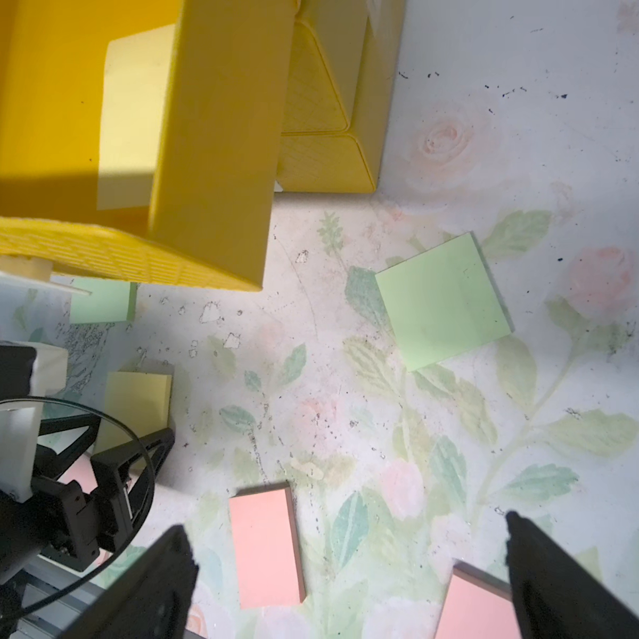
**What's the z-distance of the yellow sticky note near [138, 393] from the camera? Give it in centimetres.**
About 33.1 centimetres from the camera.

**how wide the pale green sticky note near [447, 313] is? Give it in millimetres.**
It measures about 77 millimetres.

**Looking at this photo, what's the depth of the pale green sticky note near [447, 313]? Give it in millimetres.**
It's roughly 267 millimetres from the lens.

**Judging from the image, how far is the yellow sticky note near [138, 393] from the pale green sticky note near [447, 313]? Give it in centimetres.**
Roughly 28.2 centimetres.

